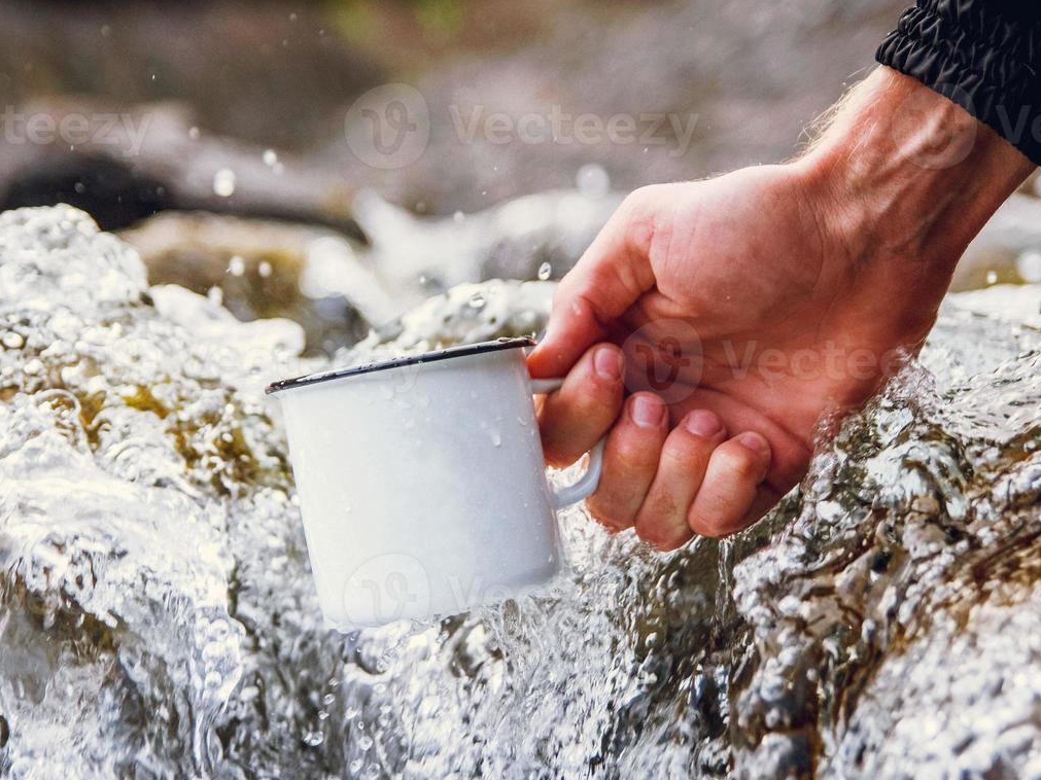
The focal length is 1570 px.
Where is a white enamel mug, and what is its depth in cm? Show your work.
Pixel: (425, 483)
Edge pixels: (304, 522), (597, 447)
Size in the image = √((597 - 304)² + (522 - 447)²) = 302 px
Real size ≈ 9.2 cm
Depth = focal length · real size / size in the image = 1570 · 9.2 / 302 = 47.8 cm
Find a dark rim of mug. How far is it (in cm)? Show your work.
Pixel: (401, 362)
Edge pixels: (265, 389), (531, 338)
Size in the image = √((531 - 265)² + (389 - 338)²) = 271 px
Real size ≈ 8.1 cm
Depth = focal length · real size / size in the image = 1570 · 8.1 / 271 = 46.9 cm
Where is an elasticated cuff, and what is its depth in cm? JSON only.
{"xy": [992, 69], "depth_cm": 52.7}
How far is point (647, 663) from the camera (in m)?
0.551
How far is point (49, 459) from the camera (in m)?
0.606
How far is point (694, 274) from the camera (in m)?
0.572
